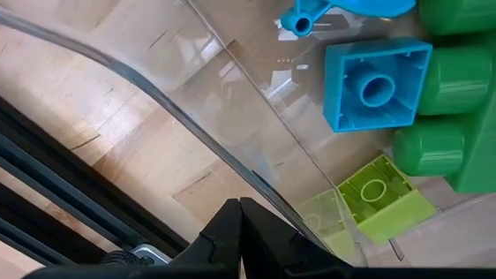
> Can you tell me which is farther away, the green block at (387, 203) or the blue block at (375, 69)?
Farther: the green block
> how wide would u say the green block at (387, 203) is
Roughly 3 centimetres.
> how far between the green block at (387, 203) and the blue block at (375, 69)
Looks like 7 centimetres.
